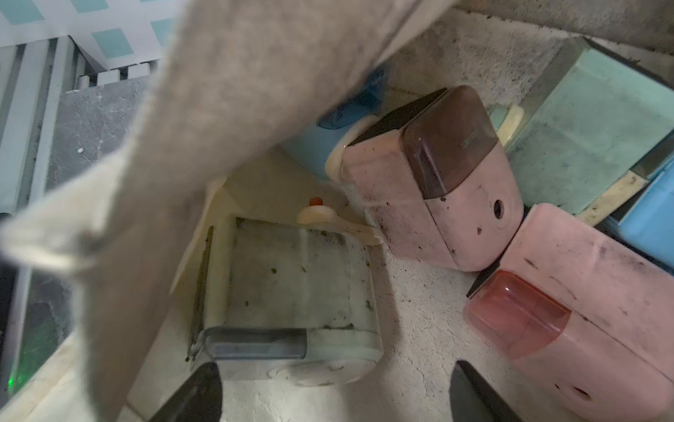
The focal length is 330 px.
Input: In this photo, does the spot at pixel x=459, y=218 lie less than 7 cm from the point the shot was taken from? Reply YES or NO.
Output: NO
